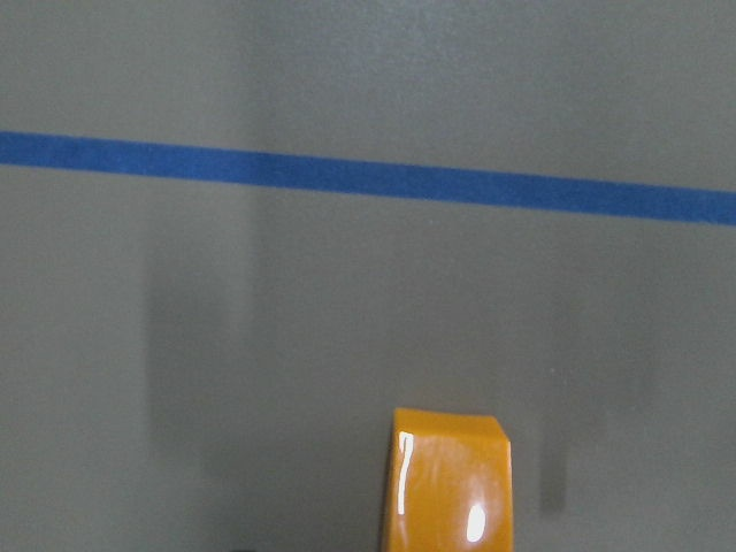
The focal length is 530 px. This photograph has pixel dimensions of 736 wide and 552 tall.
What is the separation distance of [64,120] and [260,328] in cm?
8.4

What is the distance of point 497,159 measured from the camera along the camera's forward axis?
0.510 feet

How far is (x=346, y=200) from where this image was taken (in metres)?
0.157

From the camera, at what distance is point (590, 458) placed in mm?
161

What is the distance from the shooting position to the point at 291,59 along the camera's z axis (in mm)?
154

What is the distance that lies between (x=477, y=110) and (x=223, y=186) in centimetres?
7.8

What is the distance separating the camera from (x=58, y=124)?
0.156 meters

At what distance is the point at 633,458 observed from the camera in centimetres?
16.1

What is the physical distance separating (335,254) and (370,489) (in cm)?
7.2

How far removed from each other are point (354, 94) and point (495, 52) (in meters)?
0.042

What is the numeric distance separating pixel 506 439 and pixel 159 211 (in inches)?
4.66

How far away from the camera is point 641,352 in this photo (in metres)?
0.159

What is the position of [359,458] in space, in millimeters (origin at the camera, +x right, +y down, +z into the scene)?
(-3, 56, 162)

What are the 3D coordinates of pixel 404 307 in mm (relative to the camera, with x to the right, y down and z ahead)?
(10, 10, 159)

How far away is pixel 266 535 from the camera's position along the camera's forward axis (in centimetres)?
16.4

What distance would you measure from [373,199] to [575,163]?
60mm

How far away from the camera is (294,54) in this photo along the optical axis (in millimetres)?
154

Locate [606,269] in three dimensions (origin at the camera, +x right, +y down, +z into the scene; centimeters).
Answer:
(7.0, -0.1, 15.7)
